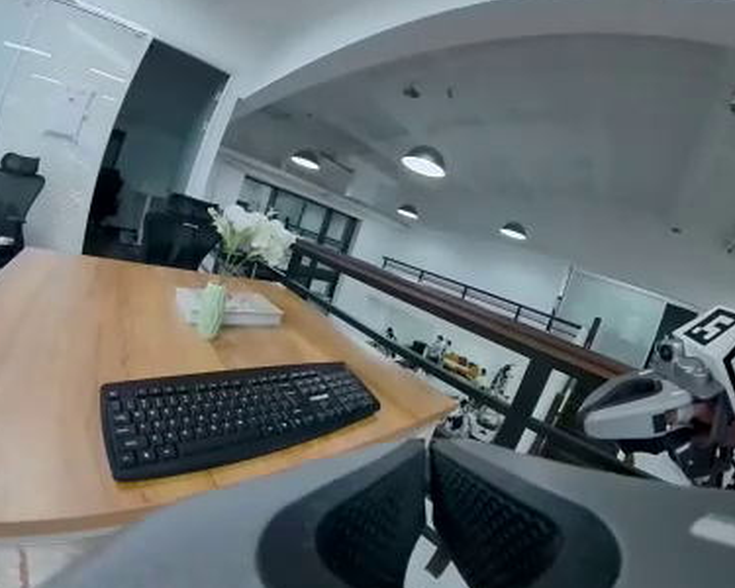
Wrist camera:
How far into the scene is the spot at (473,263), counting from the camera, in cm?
627.1 cm
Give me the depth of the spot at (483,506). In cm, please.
6.7 cm
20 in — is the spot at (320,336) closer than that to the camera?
no
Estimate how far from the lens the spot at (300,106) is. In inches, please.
185.0 in
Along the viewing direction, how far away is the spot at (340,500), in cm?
6.3 cm
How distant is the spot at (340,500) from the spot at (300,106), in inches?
228.6 in
